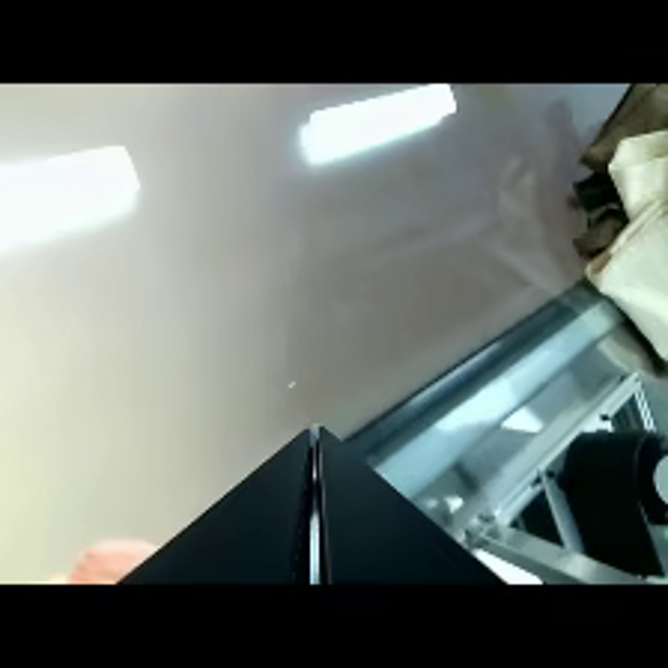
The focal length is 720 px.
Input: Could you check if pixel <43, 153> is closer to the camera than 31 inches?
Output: Yes
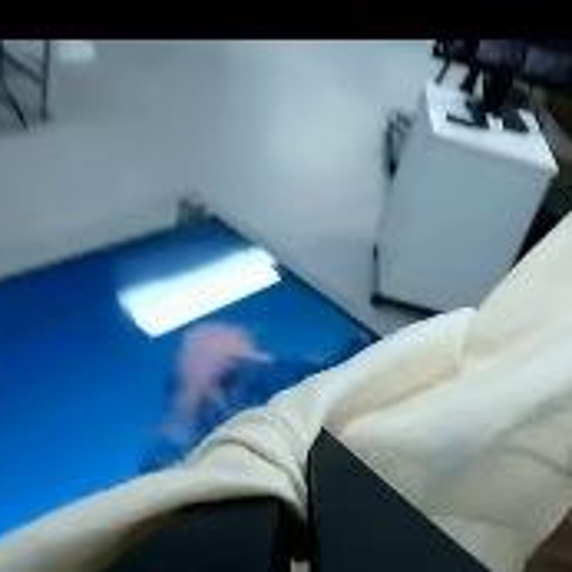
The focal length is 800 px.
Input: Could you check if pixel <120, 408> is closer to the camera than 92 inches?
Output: Yes
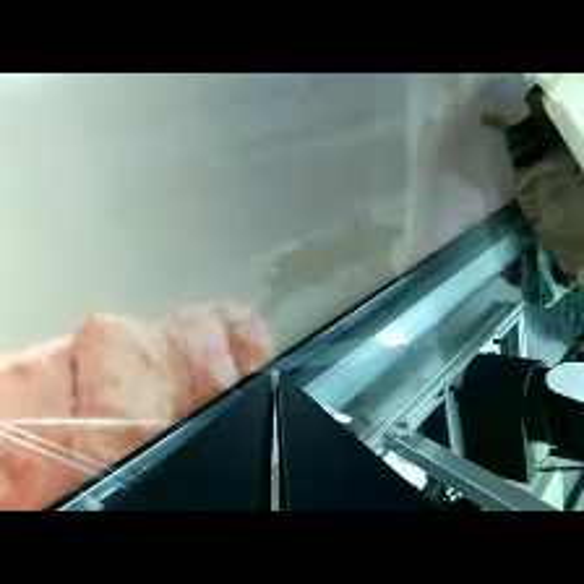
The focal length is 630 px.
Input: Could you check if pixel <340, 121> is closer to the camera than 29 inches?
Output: Yes
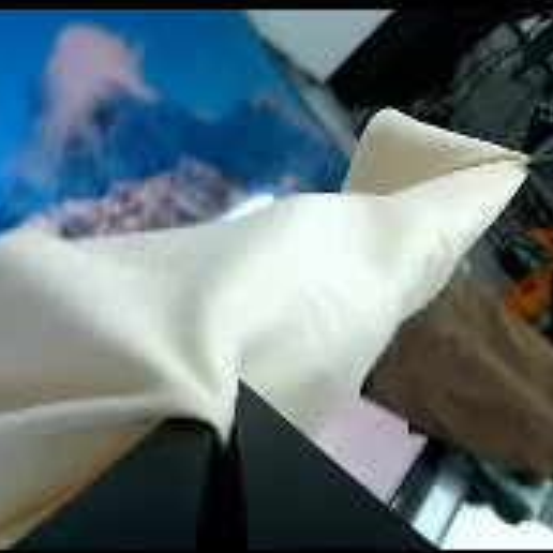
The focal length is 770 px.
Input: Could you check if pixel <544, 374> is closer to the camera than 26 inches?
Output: No
